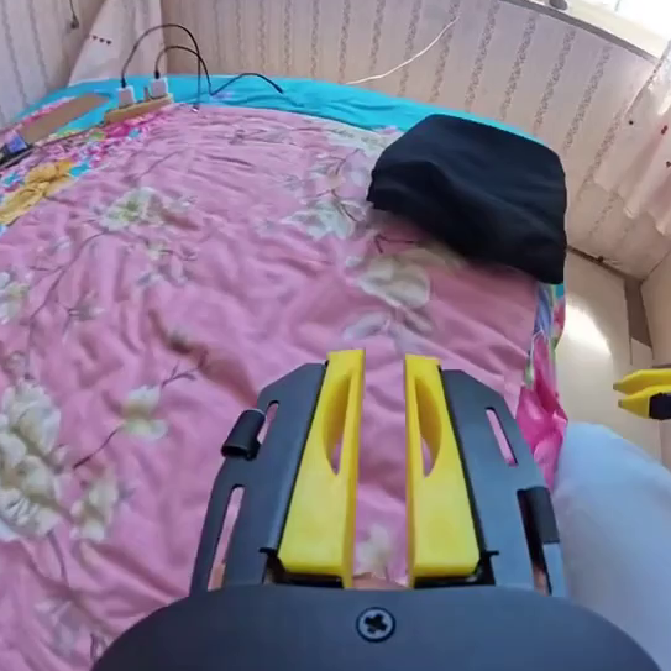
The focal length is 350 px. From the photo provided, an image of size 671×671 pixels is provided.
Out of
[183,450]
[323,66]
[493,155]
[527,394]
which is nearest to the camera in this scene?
[183,450]

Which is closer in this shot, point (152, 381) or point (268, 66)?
point (152, 381)

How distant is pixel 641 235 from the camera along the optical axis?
1.208 meters

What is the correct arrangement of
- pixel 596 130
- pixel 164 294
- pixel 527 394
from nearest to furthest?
pixel 527 394
pixel 164 294
pixel 596 130

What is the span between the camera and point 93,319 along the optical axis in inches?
15.57

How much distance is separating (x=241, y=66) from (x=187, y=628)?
2.083 m

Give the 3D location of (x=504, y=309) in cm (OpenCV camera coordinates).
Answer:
(21.4, -3.5, 40.6)

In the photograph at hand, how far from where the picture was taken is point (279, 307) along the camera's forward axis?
0.398 m

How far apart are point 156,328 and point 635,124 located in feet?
5.361

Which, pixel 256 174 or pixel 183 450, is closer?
pixel 183 450

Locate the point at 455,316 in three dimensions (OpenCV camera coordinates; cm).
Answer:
(14.1, -2.3, 39.4)

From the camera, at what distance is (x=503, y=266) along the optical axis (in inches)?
17.59

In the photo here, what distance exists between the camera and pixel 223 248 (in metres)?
0.469

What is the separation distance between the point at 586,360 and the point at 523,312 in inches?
41.69

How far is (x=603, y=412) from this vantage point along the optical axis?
1024 millimetres

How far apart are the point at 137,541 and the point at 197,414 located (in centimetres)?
12.9

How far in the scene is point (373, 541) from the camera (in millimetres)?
253

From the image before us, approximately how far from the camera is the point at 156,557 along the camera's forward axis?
234 millimetres

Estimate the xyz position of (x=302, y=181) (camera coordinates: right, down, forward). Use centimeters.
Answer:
(-6.3, -26.4, 56.7)

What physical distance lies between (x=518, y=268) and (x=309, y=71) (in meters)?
1.555

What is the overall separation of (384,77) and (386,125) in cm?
87.8

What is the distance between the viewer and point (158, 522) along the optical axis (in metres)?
0.244
